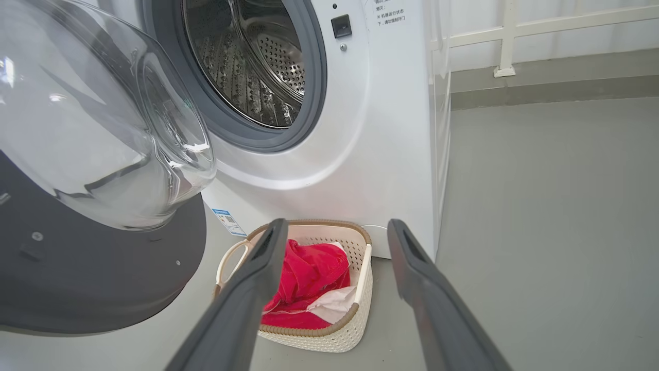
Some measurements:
how far away is pixel (492, 77) from the camera in this shot
A rough figure will do.
Answer: 99 centimetres
Which of pixel (577, 200) or pixel (612, 330) is the shorter distance from the camera?
Answer: pixel (612, 330)
Find the distance between pixel (404, 214) and the camera. A rough figure will do.
Answer: 46 centimetres
From where the camera is, is pixel (396, 213) the more distant one compared to pixel (360, 77)? Write 1 for yes and 0 for no.
Answer: 1
